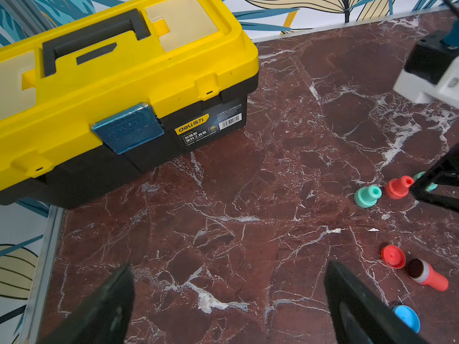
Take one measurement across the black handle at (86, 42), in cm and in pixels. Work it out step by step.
Physical size ~ 12.8 cm
Edges: (43, 60), (143, 20)
Size in pixels = sqrt((143 - 43)**2 + (60 - 20)**2) = 108 px
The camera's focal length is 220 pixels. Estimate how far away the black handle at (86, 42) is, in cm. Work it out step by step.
Depth = focal length * physical size / size in pixels = 220 * 12.8 / 108 = 26.1 cm
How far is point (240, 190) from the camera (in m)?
0.356
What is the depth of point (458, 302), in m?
0.271
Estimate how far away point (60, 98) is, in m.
0.232
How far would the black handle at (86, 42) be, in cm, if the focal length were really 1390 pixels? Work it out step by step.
Depth = focal length * physical size / size in pixels = 1390 * 12.8 / 108 = 164.7 cm
